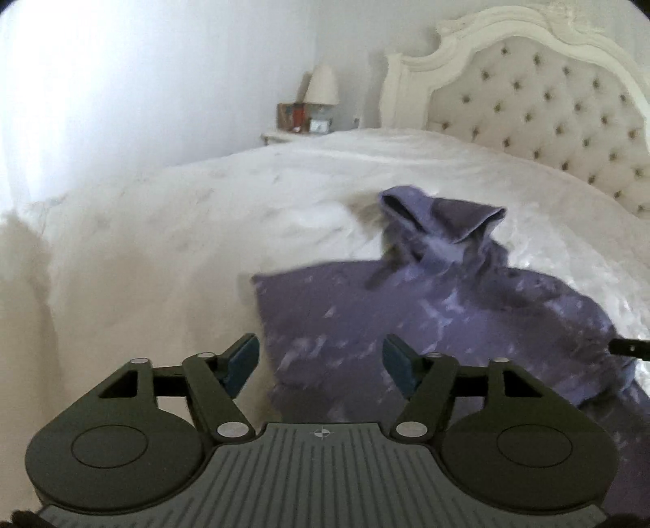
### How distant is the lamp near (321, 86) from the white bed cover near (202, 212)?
approximately 56.7 inches

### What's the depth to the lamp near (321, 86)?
approximately 58.5 inches

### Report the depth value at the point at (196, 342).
approximately 9.7 inches

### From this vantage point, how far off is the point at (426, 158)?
approximately 36.3 inches

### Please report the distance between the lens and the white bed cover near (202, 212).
approximately 17.2 inches

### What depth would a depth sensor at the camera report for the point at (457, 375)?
approximately 3.5 inches

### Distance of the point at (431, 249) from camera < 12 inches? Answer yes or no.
no

